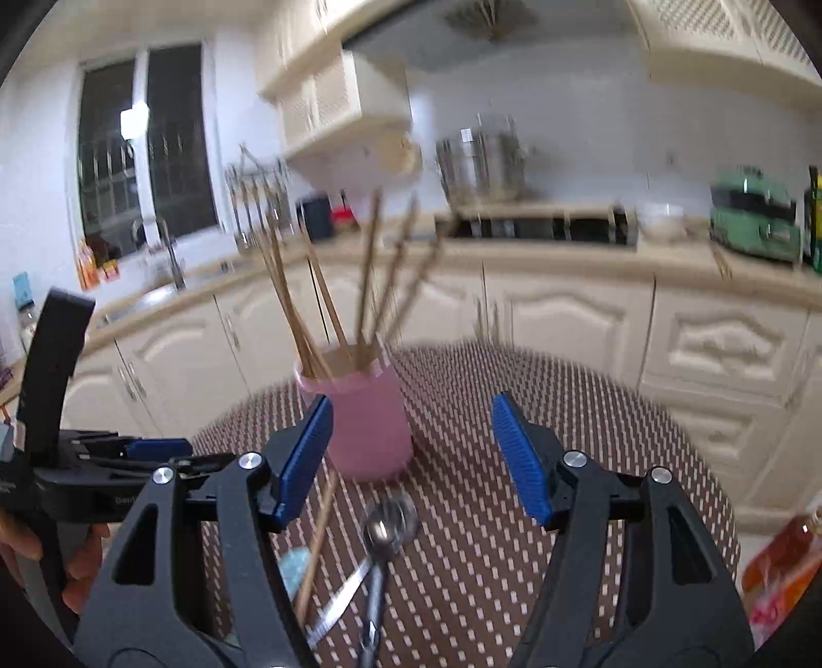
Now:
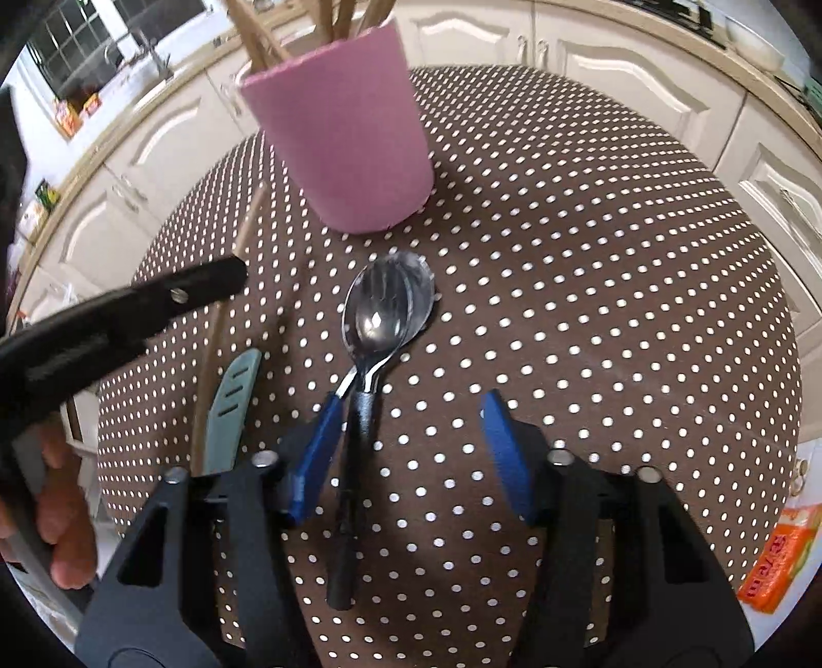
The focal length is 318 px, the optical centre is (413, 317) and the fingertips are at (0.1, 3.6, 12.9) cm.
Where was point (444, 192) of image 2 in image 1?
[422, 459]
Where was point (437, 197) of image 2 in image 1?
[418, 462]
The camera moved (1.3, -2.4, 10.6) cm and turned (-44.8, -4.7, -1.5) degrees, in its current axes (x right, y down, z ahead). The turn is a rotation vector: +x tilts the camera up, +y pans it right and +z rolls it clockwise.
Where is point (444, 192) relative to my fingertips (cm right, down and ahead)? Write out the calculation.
In image 1: (422, 459)
Lens distortion: small
Corrected for the turn = (422, 459) rotated by (44.8, 4.7, 1.5) degrees = (449, 197)
Disparity in x = 449 - 444 = 5 px, too small to triangulate
Depth by eye ~ 17.2 cm
Right of the camera ~ 1.8 cm
Down from the camera ~ -7.2 cm
Offset = (right, down, depth) - fingertips = (1.8, -7.2, 17.2) - (0.1, 3.6, 12.9) = (1.7, -10.8, 4.3) cm
Is that point where the fingertips would close? no
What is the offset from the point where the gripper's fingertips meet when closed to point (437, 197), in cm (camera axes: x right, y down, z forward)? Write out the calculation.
In image 1: (418, 462)
Lens distortion: small
Corrected for the turn = (418, 462) rotated by (44.8, 4.7, 1.5) degrees = (445, 200)
Disparity in x = 445 - 437 = 8 px, too small to triangulate
Depth by eye ~ 17.1 cm
Right of the camera ~ 1.4 cm
Down from the camera ~ -6.8 cm
Offset = (right, down, depth) - fingertips = (1.4, -6.8, 17.1) - (0.1, 3.6, 12.9) = (1.3, -10.4, 4.2) cm
Is that point where the fingertips would close? no
